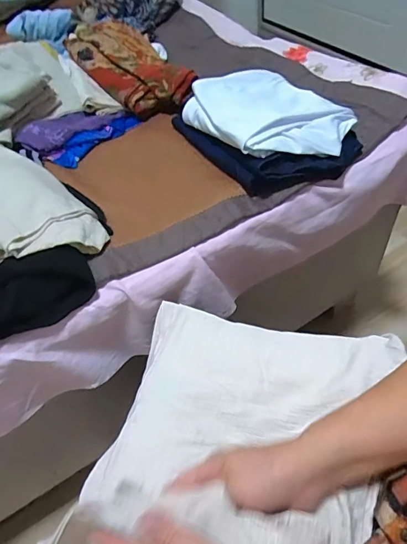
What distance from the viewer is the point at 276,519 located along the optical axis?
31.8cm

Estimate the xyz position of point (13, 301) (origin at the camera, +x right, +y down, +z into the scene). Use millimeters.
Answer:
(-212, 32, 456)

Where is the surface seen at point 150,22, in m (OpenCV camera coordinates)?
(-0.124, -0.577, 0.949)

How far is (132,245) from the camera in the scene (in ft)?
1.726

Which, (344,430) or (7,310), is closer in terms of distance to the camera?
(344,430)

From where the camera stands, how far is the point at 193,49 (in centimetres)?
94.3

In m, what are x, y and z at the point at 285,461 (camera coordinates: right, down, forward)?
(0.065, 0.150, 0.323)

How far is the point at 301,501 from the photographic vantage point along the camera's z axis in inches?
13.15

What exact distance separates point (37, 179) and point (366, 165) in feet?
1.523

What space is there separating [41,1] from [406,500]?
55.98 inches

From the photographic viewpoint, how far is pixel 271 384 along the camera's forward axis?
425 mm

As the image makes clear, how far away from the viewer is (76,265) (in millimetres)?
495

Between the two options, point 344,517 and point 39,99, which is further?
point 39,99

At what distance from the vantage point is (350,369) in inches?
16.60

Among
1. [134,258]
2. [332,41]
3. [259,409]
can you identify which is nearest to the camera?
[259,409]

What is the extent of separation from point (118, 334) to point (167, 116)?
1.336 ft

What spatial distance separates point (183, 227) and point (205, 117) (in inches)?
8.37

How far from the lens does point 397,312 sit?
1014 mm

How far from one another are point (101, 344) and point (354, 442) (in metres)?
0.340

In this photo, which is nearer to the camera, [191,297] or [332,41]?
[191,297]

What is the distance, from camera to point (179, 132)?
721 mm

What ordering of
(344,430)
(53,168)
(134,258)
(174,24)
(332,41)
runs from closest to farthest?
(344,430), (134,258), (53,168), (174,24), (332,41)

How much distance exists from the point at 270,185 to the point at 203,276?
152mm
